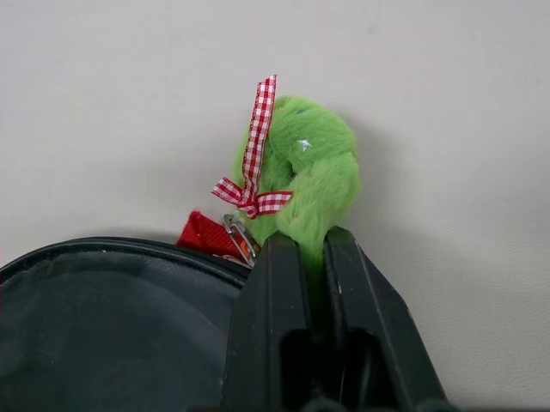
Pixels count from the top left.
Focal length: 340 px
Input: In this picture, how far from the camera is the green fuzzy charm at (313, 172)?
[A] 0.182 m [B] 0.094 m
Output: B
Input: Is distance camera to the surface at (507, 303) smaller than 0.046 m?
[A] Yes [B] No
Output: B
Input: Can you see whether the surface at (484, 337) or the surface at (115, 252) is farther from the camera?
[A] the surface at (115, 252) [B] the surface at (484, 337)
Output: A
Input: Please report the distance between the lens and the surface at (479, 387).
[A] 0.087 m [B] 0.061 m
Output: A
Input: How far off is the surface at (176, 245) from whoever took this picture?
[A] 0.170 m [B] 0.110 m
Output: B
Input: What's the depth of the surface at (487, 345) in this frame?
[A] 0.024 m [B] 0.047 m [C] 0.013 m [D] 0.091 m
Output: D
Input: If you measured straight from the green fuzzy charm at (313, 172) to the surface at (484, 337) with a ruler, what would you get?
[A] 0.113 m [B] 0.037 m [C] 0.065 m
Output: C
